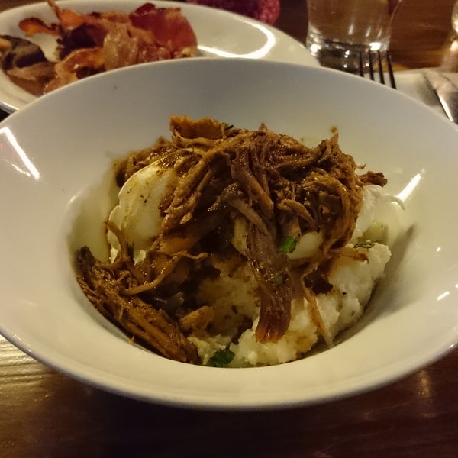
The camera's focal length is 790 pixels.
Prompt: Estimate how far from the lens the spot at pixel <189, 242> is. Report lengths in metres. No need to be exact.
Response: 0.35 m

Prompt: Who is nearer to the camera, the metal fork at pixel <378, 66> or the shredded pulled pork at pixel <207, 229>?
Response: The shredded pulled pork

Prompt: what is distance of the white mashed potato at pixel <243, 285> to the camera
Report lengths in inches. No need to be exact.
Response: 14 in

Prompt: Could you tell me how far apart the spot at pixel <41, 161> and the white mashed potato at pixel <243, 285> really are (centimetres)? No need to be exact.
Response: 11 cm

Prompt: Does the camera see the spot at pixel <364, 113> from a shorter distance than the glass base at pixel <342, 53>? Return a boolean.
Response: True

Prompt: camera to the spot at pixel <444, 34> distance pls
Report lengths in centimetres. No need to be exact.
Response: 63 cm

